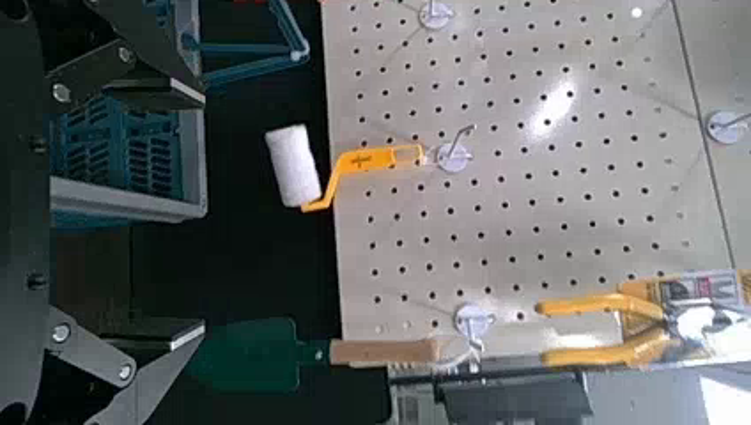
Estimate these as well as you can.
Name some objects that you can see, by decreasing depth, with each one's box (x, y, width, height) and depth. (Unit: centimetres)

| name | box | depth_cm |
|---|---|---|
| white pegboard | [322, 0, 408, 356] | 40.3 |
| paint roller | [266, 126, 157, 86] | 39.5 |
| metal hook | [453, 303, 43, 71] | 38.9 |
| blue plastic crate | [51, 96, 131, 104] | 36.6 |
| green trowel | [186, 319, 253, 72] | 32.9 |
| yellow handled pliers | [535, 294, 211, 73] | 29.0 |

